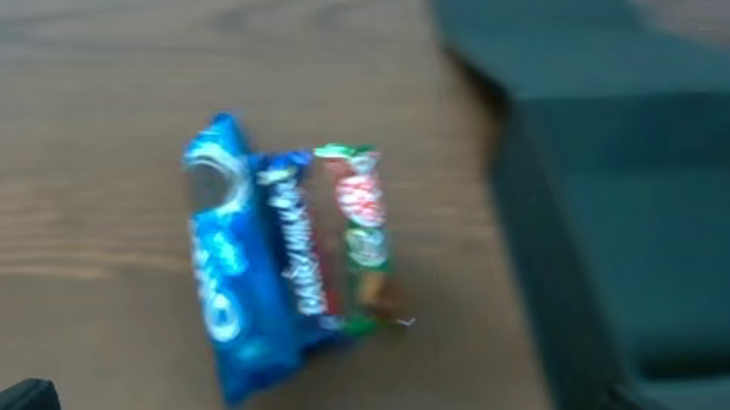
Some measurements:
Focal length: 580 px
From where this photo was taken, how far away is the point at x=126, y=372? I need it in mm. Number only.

310

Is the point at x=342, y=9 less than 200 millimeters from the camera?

No

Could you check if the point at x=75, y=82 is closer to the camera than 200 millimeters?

No

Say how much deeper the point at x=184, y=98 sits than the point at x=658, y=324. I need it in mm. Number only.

83

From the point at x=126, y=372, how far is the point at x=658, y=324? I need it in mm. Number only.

312

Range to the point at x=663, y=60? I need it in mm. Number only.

414

